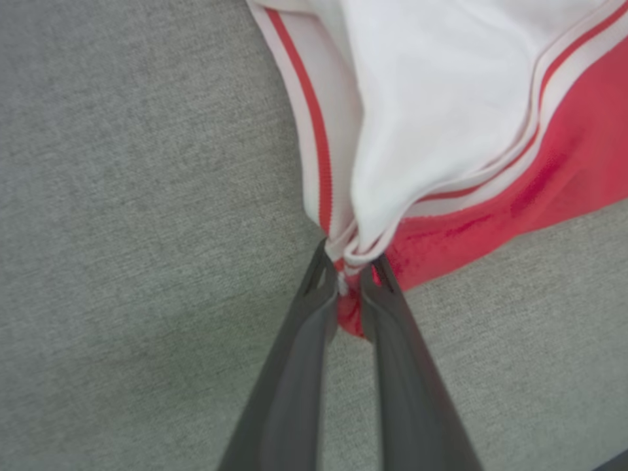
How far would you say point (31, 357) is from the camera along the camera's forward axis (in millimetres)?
120

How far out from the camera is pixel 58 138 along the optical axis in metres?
0.111

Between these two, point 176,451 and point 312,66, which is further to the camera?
point 176,451

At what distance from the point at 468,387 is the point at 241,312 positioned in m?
0.102

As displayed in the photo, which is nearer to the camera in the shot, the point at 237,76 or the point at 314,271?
the point at 314,271

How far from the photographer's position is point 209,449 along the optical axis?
0.424 ft

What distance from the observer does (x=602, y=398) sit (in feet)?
0.477

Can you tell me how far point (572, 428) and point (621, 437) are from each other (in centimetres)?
3.9

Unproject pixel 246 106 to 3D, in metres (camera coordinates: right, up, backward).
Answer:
(-0.023, 0.046, -0.112)

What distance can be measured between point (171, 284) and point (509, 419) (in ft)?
0.521

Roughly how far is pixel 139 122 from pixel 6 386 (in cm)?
11.0

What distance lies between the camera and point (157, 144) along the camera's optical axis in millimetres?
112

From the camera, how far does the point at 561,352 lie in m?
0.136

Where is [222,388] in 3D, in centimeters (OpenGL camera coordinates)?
(-3.5, -5.8, -12.6)

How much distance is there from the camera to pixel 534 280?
12.8 cm

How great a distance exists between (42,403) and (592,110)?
9.24 inches

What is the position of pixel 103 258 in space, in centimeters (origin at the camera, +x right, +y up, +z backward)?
(-7.4, -0.8, -11.6)

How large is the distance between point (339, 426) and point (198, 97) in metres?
0.139

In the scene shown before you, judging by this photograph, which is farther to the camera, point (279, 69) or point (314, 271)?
point (279, 69)

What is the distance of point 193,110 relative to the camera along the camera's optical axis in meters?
0.112

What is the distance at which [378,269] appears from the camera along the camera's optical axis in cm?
9.0
